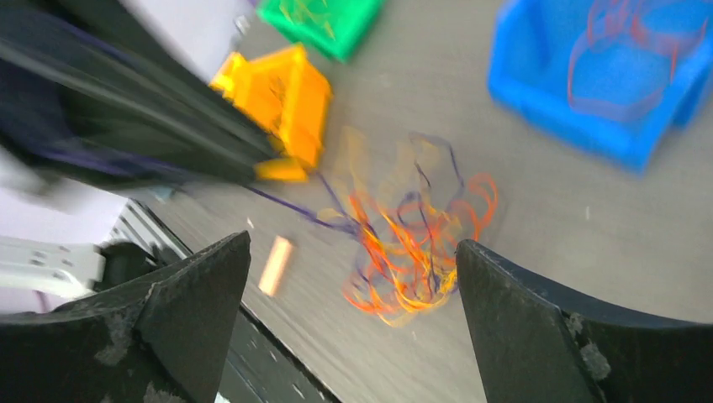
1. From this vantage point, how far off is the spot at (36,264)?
41.8 cm.
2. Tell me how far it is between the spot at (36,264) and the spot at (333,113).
41.3 cm.
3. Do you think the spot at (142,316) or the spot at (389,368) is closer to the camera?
The spot at (142,316).
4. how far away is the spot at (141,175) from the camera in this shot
14.7 cm.
